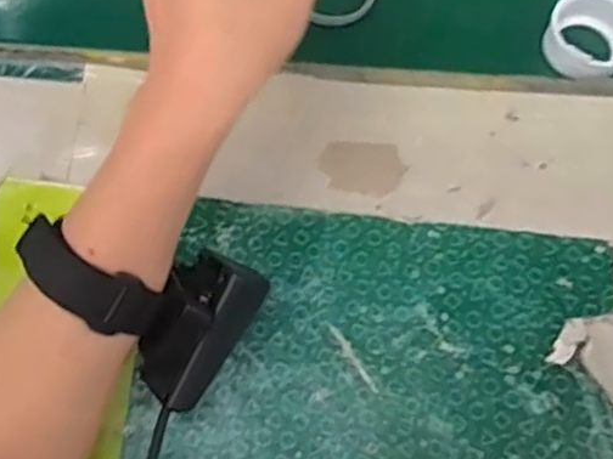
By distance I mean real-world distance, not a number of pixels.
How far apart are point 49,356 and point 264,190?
17.4 centimetres

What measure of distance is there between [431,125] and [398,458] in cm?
18.5

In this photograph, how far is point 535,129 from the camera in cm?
45.6

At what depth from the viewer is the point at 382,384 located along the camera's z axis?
1.318 ft

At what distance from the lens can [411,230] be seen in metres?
0.428

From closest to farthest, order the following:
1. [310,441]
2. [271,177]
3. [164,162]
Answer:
[164,162], [310,441], [271,177]

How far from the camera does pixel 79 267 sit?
0.957 ft

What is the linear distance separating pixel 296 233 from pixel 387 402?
10.1 cm

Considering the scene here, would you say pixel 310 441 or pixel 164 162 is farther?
pixel 310 441

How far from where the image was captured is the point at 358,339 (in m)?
0.408

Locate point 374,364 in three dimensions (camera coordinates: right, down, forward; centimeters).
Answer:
(3.3, 7.1, 40.4)

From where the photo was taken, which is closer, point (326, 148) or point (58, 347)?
point (58, 347)

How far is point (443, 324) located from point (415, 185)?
3.13 inches

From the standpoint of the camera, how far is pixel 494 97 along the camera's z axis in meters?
0.459

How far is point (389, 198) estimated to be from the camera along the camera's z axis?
1.421ft

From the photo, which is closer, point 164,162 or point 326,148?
point 164,162

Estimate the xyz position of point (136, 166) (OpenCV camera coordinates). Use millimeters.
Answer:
(-67, -24, 287)

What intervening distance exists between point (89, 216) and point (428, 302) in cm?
19.8

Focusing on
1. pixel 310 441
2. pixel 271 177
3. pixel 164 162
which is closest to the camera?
pixel 164 162

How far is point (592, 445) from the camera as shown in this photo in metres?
0.397

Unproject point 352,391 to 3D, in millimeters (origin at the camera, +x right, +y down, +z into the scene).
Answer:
(22, 84, 399)

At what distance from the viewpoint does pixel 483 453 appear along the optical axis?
1.295 feet

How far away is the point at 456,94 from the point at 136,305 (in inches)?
9.60
